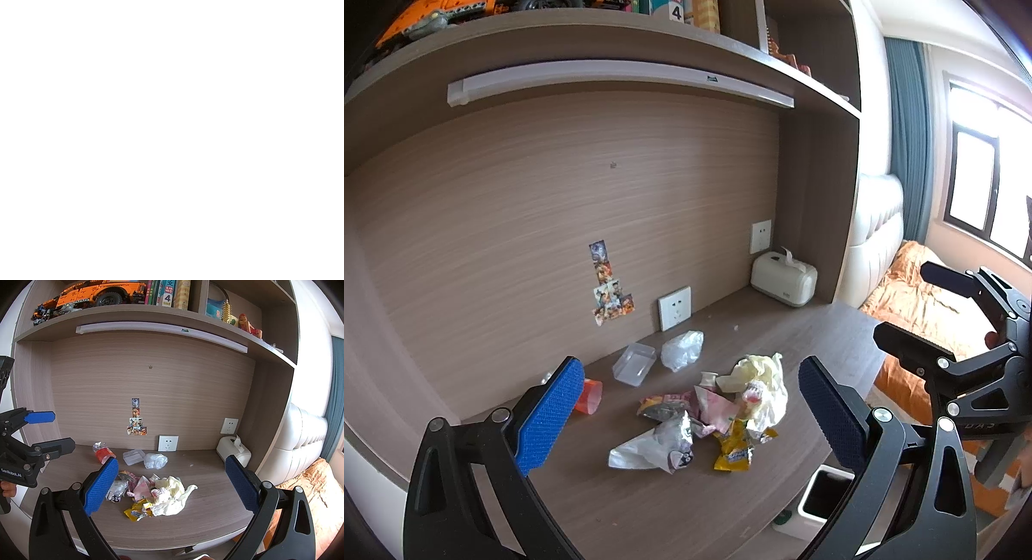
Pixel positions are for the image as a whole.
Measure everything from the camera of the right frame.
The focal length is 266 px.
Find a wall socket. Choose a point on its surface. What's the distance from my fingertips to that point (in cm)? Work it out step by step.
Where the fingertips would meet: at (686, 357), depth ≈ 13.1 cm
Wall socket: at (760, 237), depth ≈ 70.8 cm
Ahead = object depth - fingertip depth = 70.8 - 13.1 = 57.7 cm
Right of the fingertips ≈ 20.2 cm
Down from the fingertips ≈ -17.6 cm
Straight-line distance = √(ahead² + right² + down²) = √(57.7² + 20.2² + (-17.6)²) = 63.6 cm
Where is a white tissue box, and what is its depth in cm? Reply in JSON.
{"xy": [782, 280], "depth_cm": 65.3}
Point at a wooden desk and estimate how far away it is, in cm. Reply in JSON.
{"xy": [645, 509], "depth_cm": 26.5}
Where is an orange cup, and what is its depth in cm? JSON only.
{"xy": [589, 396], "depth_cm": 39.3}
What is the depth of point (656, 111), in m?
0.39
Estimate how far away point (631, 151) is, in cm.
39.8
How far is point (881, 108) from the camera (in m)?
1.21
